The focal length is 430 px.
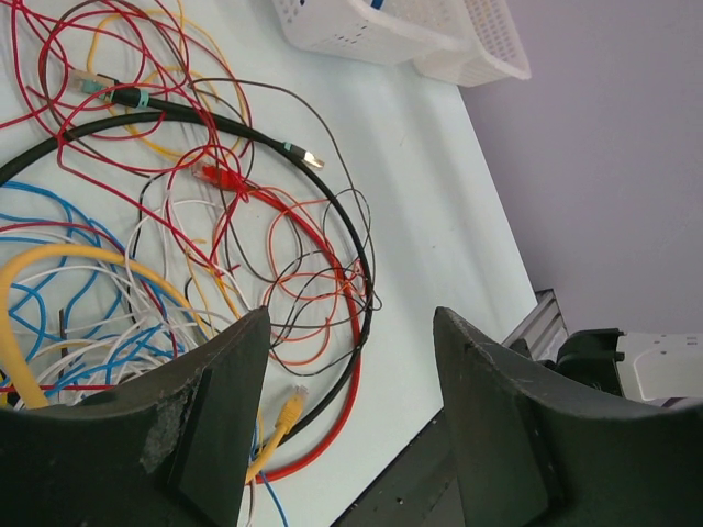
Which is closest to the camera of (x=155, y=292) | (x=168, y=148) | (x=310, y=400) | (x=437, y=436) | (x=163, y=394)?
(x=163, y=394)

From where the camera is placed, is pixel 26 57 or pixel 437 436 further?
pixel 437 436

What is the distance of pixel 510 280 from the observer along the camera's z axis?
26.96 inches

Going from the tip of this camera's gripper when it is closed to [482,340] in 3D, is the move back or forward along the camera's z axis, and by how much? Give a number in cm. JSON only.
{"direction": "back", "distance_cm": 4.1}

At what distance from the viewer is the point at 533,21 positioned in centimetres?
72.4

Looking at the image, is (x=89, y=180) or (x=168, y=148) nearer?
(x=89, y=180)

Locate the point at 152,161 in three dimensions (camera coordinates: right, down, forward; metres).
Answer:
(-0.139, -0.072, 0.291)

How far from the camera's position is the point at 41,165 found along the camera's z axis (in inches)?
9.51

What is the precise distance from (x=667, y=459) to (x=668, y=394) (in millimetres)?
488

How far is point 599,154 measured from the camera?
0.712 meters

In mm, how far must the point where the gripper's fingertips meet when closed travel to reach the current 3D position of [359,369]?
241

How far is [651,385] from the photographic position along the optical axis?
0.433m

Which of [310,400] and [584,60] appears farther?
[584,60]

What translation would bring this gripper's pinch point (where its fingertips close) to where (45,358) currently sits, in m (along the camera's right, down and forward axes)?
(-0.157, 0.029, 0.069)

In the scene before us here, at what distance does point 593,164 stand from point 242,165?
0.627 meters

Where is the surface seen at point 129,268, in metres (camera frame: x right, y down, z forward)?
(-0.130, 0.001, 0.246)

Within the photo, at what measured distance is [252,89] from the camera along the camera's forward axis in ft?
1.241

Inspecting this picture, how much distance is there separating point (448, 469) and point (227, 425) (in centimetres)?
39.5

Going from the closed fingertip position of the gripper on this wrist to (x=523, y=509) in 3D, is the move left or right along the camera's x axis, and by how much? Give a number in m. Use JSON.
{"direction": "right", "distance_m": 0.031}

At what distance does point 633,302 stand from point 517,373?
0.787 meters

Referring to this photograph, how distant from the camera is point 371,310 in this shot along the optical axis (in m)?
0.399

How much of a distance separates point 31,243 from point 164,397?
0.700 feet

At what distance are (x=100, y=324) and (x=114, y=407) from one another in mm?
204

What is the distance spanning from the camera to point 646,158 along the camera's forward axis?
0.676 meters

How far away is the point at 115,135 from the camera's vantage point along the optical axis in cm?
27.8

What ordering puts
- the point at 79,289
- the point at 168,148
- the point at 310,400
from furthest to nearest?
1. the point at 310,400
2. the point at 168,148
3. the point at 79,289

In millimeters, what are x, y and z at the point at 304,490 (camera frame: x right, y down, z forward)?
(-37, 164, 313)
